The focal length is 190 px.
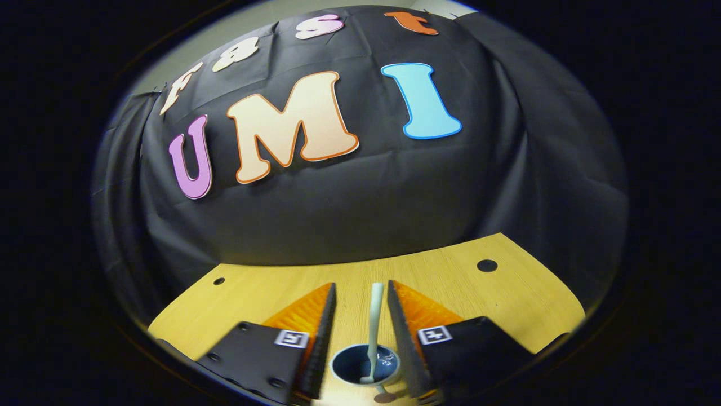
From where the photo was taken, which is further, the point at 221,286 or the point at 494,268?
the point at 221,286

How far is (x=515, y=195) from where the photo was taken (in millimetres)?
466

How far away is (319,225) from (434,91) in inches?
22.80

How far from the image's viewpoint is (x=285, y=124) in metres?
0.423

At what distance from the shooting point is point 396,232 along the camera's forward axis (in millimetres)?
503

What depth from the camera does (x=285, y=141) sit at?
0.438m

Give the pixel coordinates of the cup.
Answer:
(365, 366)

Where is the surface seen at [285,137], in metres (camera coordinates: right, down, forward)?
(-0.211, -0.222, 0.434)

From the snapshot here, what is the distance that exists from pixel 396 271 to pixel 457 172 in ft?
1.153

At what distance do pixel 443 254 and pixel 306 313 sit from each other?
44.5 cm

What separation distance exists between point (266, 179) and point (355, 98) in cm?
36.6

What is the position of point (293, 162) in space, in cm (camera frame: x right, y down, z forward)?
(-18.6, -14.0, 45.7)

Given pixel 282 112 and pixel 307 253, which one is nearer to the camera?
pixel 282 112

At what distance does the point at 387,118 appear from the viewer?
0.432 m

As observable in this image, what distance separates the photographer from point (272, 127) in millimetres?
422

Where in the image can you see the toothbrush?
(373, 321)

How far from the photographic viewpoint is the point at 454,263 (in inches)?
15.52

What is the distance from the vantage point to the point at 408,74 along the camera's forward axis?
392mm
